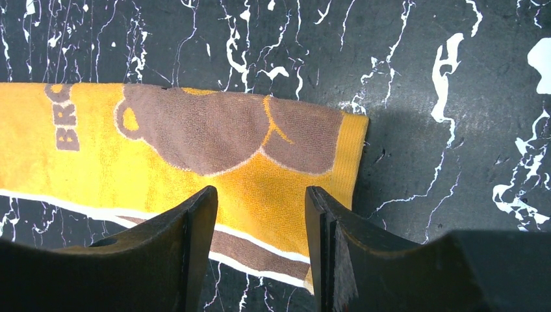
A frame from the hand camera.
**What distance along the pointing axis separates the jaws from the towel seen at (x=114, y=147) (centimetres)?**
About 9.0 centimetres.

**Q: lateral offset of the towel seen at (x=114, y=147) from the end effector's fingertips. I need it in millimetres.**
137 millimetres to the left.

